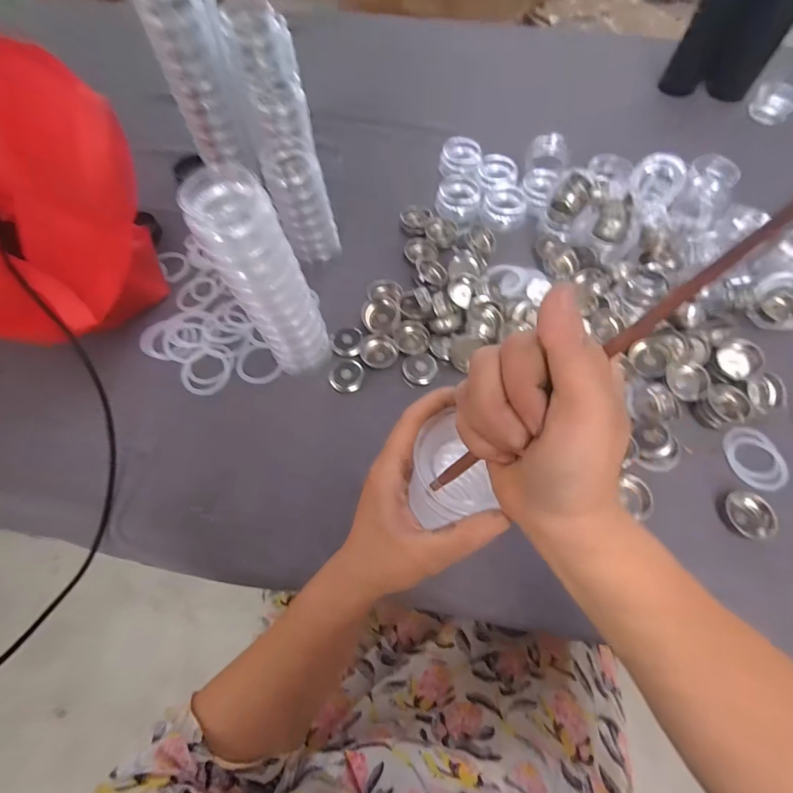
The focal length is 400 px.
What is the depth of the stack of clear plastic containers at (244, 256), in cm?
40.3
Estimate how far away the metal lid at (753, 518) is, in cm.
40.8
